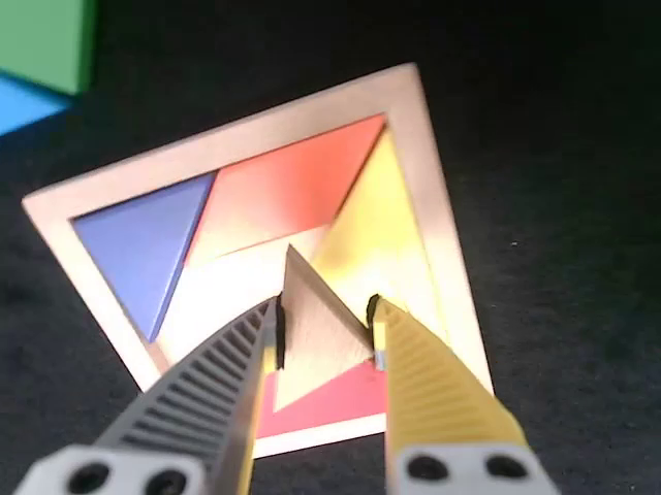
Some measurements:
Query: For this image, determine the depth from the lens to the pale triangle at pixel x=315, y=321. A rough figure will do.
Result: Roughly 126 mm.
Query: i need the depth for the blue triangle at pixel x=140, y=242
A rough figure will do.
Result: 157 mm, roughly.
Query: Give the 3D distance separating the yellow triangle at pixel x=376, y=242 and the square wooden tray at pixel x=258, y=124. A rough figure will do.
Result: Around 51 mm.
